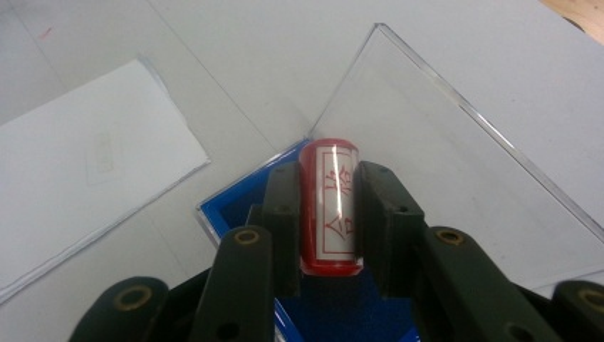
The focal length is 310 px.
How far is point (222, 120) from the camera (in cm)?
22.4
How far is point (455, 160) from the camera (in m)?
0.22
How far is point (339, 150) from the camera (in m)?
0.10
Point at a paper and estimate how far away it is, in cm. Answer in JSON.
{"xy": [101, 148], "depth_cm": 20.8}
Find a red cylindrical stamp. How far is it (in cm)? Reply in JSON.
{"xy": [329, 154], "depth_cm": 9.5}
